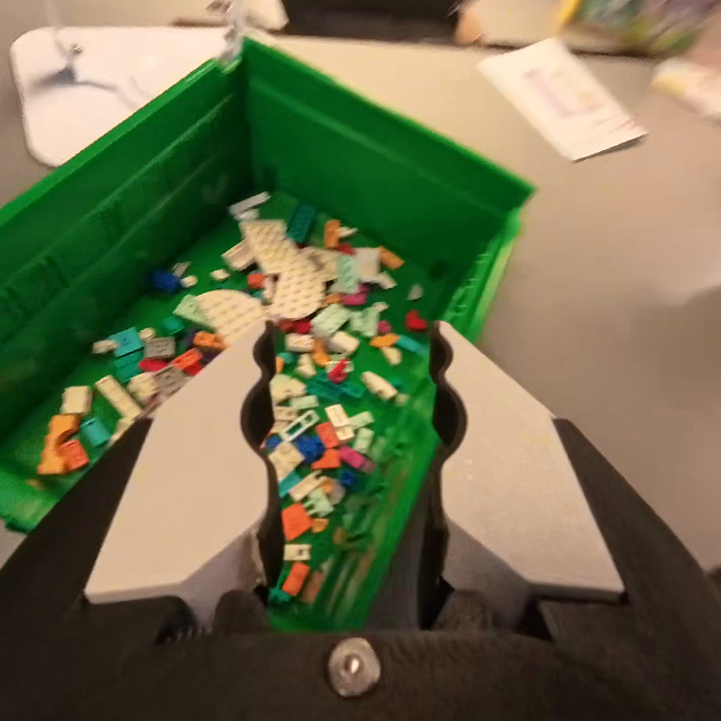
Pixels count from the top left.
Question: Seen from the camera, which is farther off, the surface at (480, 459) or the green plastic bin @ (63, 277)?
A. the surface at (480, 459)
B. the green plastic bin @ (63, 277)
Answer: B. the green plastic bin @ (63, 277)

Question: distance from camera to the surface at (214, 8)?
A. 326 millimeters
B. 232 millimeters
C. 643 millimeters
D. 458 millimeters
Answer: D. 458 millimeters

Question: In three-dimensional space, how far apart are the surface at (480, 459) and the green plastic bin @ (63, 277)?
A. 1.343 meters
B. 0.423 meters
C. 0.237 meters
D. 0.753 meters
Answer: C. 0.237 meters

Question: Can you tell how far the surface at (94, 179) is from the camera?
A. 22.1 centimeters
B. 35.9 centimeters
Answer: A. 22.1 centimeters

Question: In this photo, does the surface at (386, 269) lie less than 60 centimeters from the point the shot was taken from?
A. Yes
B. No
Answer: A. Yes

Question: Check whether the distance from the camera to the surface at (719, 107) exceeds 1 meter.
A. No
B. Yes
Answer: A. No

